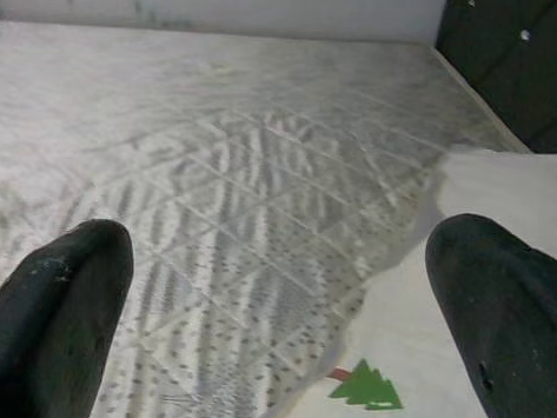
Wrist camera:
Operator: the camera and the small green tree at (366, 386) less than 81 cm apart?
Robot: yep
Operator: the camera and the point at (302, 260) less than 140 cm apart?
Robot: yep
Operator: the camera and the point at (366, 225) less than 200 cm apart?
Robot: yep
